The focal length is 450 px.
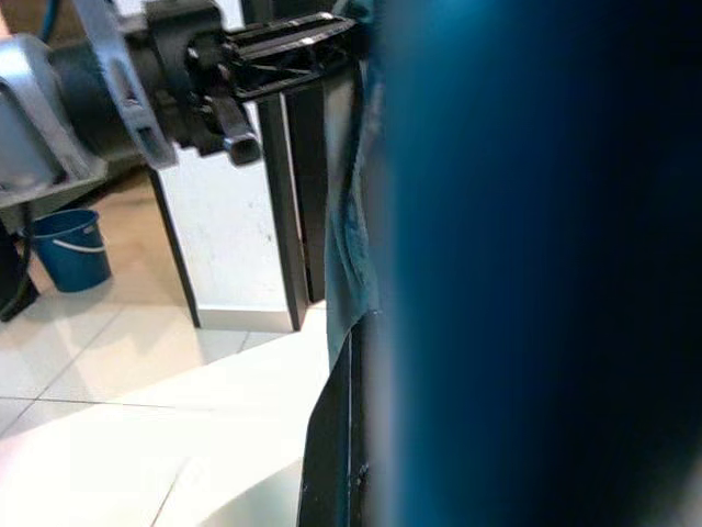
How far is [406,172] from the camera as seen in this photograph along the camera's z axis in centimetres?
6.3

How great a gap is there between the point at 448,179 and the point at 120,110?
0.550ft

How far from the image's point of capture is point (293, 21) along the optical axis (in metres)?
0.184

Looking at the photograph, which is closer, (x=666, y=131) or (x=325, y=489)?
(x=666, y=131)

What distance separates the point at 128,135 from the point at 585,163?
18.7 cm

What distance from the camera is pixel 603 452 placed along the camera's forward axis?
0.069 m

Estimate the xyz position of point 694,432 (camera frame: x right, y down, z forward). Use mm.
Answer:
(54, 28, 70)

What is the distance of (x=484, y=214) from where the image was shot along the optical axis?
6.0 cm

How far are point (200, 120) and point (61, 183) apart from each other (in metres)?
0.071

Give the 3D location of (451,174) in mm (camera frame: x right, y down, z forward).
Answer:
(14, -11, 60)

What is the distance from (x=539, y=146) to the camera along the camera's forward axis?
0.054 metres

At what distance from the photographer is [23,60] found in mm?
170

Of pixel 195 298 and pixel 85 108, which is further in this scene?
pixel 195 298

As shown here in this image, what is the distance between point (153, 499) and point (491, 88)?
1.076 meters

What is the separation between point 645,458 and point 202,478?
103.5cm

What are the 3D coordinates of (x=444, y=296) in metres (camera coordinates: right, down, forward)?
(0.014, 0.006, 0.066)

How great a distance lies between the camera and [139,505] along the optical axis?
88.9 cm

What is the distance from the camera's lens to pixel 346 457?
8.2 centimetres

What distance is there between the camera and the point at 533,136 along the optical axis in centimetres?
5.4

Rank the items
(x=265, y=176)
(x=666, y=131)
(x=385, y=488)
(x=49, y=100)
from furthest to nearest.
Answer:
(x=265, y=176) > (x=49, y=100) > (x=385, y=488) > (x=666, y=131)

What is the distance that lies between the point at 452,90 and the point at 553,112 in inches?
0.49

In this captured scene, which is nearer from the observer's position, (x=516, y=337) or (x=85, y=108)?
(x=516, y=337)

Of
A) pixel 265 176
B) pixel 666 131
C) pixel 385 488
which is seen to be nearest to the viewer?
pixel 666 131
